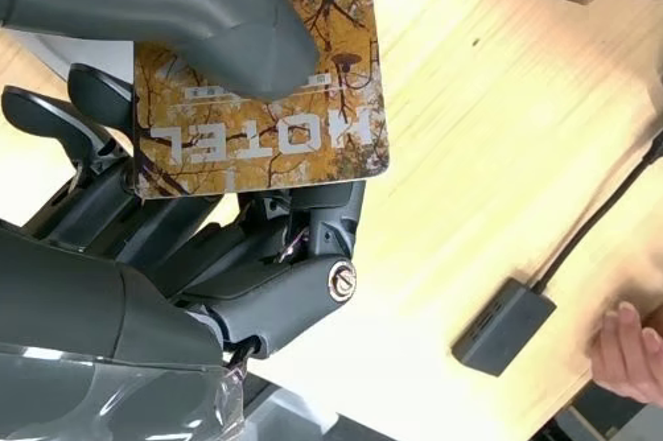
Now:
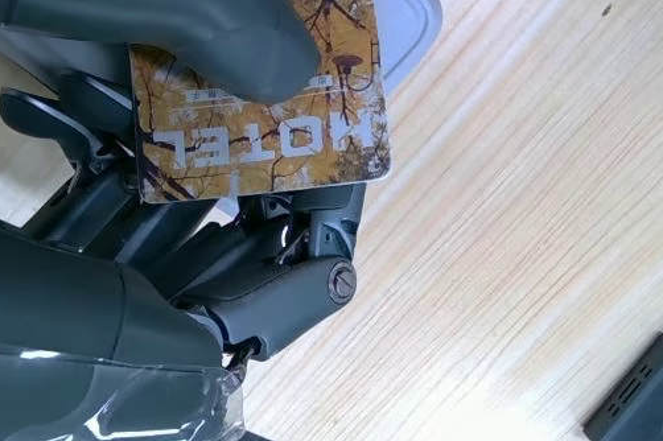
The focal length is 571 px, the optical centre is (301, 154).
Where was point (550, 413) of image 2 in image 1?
[430, 338]
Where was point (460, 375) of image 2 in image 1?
[364, 309]
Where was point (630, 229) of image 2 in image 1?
[490, 199]
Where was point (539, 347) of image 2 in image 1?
[423, 287]
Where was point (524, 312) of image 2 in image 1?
[413, 260]
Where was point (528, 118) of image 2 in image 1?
[420, 116]
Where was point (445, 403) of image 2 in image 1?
[353, 330]
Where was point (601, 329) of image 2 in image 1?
[468, 274]
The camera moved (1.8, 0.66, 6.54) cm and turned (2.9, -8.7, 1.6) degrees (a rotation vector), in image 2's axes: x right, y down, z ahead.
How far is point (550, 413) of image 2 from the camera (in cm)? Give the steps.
In image 1: (430, 338)
Lens distortion: small
Without the rotation = (430, 338) rotated by (-2.9, 8.7, -1.6) degrees = (534, 375)
Parallax in y = 375 - 413 = -38 px
Pixels from centre = 375 - 154 = 221 px
Depth = (focal length · move down - pixels from centre · move ahead) / parallax = (571 · 0.66 - 221 · 6.54) / (-38) = (376.86 - 1445.34) / (-38) = -1068.48 / (-38) = 28.1 cm
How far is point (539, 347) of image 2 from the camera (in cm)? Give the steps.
In image 1: (423, 287)
Lens distortion: small
Without the rotation = (423, 287) rotated by (-2.9, 8.7, -1.6) degrees = (524, 320)
Parallax in y = 320 - 347 = -27 px
Pixels from centre = 320 - 154 = 166 px
Depth = (focal length · move down - pixels from centre · move ahead) / parallax = (571 · 0.66 - 166 · 6.54) / (-27) = (376.86 - 1085.64) / (-27) = -708.78 / (-27) = 26.3 cm
